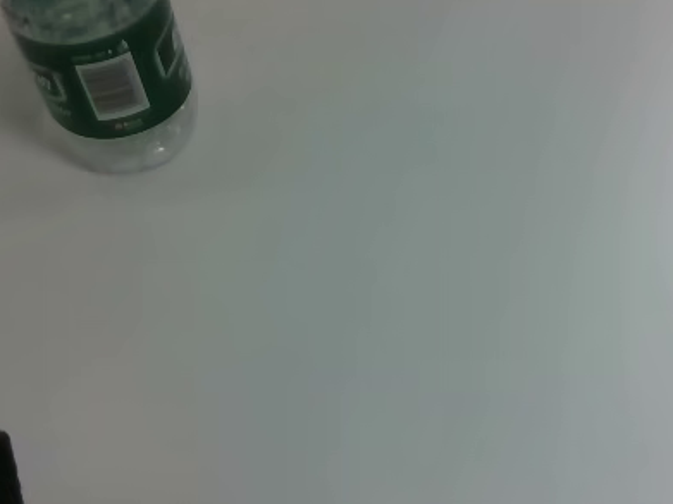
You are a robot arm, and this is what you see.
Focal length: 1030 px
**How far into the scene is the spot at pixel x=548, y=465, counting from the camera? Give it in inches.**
I'd say 13.9 inches.

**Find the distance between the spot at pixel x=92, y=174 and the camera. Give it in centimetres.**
Approximately 44.9 centimetres.

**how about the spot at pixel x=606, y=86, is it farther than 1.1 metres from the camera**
nope

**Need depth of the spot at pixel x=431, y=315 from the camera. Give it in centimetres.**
It's about 39.4 centimetres away.

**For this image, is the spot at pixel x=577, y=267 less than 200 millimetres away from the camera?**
nope

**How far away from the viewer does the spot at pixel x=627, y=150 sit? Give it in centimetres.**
Close to 43.6 centimetres.

